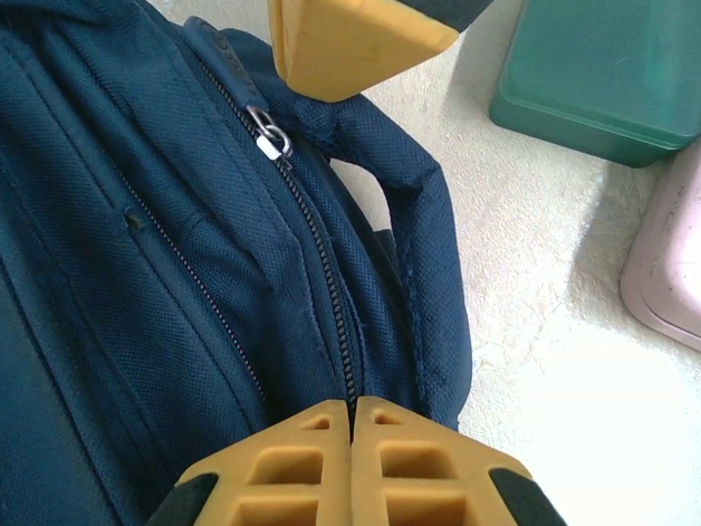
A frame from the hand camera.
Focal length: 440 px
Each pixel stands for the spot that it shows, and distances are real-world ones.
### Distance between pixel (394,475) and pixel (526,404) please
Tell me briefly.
Between pixel (394,475) and pixel (526,404), the distance is 0.095 m.

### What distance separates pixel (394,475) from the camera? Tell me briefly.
The range from the camera to pixel (394,475) is 0.074 m.

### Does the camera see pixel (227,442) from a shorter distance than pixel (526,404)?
yes

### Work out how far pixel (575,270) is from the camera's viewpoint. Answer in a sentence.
From where the picture was taken, pixel (575,270) is about 0.161 m away.

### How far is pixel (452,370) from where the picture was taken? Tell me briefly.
The picture puts pixel (452,370) at a depth of 0.106 m.

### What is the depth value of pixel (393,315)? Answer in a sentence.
Relative to the camera, pixel (393,315) sits at a depth of 0.113 m.

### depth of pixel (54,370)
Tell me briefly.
The picture puts pixel (54,370) at a depth of 0.105 m.

